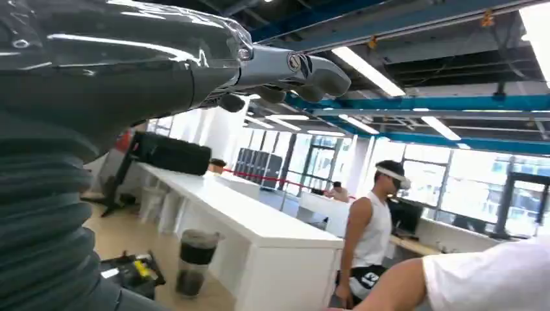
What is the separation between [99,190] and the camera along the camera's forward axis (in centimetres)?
129.0
